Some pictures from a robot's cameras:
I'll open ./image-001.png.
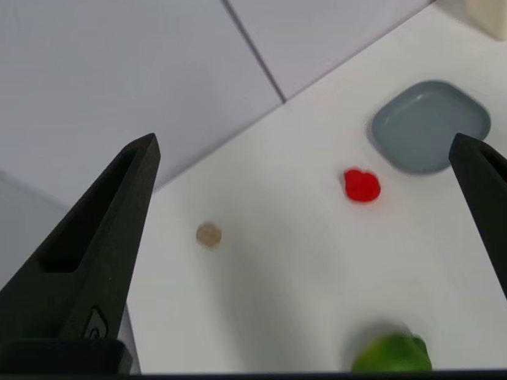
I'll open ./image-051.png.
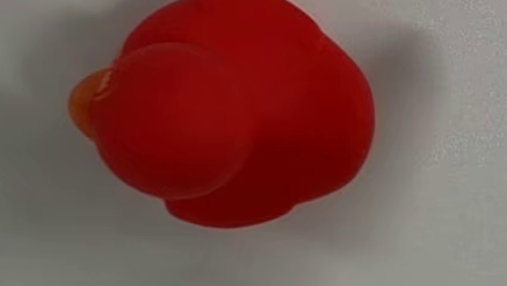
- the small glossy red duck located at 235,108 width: 46 mm
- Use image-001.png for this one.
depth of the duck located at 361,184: 530 mm
